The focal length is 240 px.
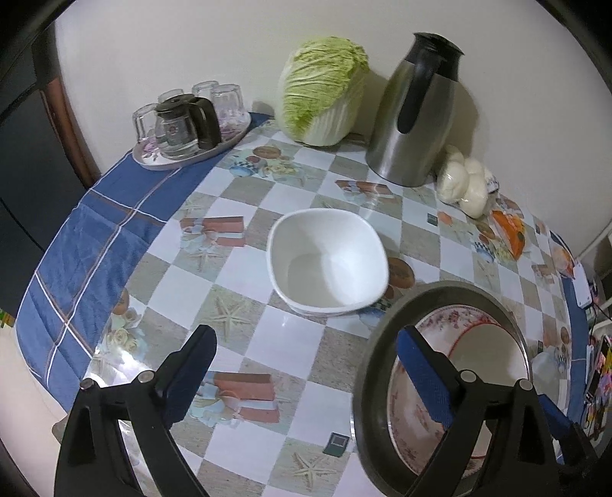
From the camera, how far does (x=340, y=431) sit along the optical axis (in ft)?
0.599

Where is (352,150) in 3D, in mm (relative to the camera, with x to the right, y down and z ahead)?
(93, -222, 420)

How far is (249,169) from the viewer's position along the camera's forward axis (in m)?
0.357

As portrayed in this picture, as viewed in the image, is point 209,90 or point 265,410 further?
point 209,90

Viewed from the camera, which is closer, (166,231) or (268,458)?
(268,458)

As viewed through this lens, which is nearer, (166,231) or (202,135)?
(166,231)

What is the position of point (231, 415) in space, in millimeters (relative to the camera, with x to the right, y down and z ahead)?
(-70, 146, 183)

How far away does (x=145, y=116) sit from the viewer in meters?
0.327

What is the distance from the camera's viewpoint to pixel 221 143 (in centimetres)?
37.5

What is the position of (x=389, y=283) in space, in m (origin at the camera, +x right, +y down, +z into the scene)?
(0.102, 0.025, 0.271)

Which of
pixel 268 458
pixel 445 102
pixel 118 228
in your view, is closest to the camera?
pixel 268 458

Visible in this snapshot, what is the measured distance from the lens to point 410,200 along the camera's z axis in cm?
35.4

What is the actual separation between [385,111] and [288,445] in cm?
45.4

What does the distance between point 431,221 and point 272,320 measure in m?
0.282

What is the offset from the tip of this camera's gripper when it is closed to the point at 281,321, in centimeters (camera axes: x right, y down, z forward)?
(-2.5, 2.6, 10.9)

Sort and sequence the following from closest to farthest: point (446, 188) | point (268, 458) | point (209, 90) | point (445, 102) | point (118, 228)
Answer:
point (268, 458) → point (445, 102) → point (118, 228) → point (446, 188) → point (209, 90)

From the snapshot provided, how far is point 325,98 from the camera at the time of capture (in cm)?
29.6

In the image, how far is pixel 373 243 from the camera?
22.7cm

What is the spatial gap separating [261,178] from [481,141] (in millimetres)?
468

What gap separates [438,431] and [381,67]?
564 mm

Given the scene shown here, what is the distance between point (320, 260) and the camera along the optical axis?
0.278m

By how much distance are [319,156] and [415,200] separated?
0.609 ft

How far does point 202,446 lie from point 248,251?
229 mm

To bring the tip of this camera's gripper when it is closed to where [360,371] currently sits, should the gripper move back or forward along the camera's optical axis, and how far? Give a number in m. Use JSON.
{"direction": "forward", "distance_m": 0.033}

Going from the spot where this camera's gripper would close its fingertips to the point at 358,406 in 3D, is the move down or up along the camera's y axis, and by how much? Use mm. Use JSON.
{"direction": "down", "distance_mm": 72}

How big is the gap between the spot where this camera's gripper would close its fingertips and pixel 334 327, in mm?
119

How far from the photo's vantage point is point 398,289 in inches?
10.55
